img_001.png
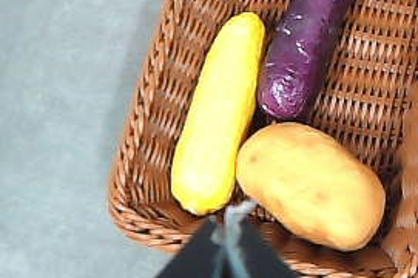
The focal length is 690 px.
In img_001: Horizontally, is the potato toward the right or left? right
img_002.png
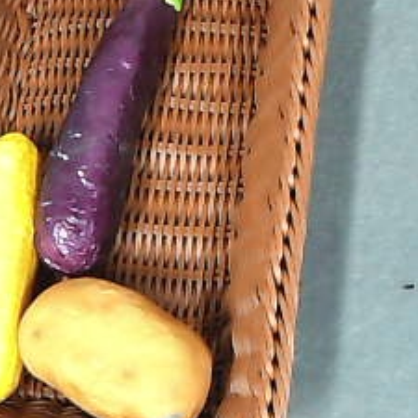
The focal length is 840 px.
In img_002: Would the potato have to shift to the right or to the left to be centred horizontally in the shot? right
